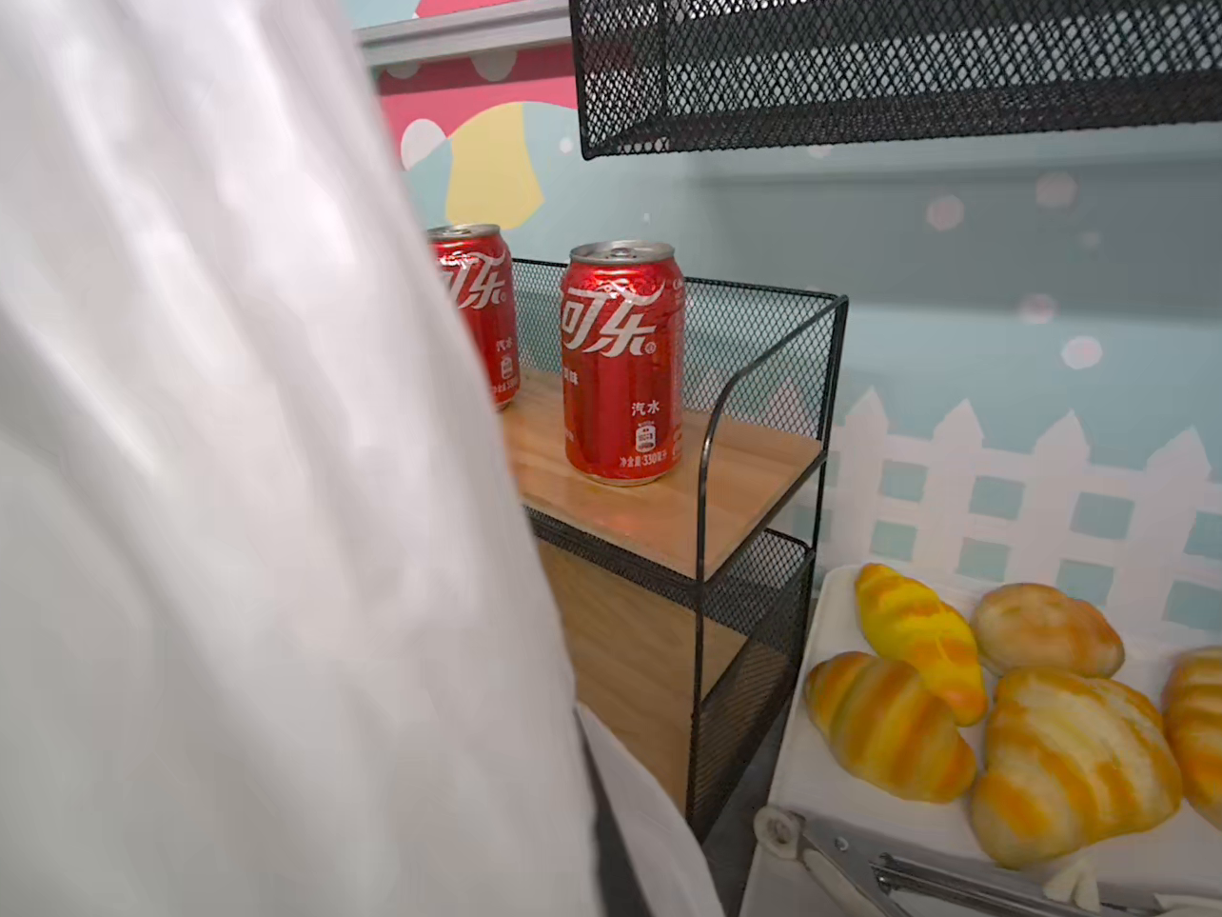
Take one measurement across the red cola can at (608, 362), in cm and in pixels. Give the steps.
True span ≈ 6.1 cm
Opposite edges: (563, 361), (681, 364)
Span in pixels = √((681 - 563)² + (364 - 361)²) = 118 px
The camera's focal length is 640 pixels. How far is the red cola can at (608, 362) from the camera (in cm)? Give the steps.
Distance = focal length · true span / span in pixels = 640 · 6.1 / 118 = 33.1 cm
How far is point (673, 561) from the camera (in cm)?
29.0
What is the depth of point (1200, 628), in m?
0.430
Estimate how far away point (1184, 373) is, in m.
0.396
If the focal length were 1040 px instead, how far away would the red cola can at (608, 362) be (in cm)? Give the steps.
Distance = focal length · true span / span in pixels = 1040 · 6.1 / 118 = 53.8 cm
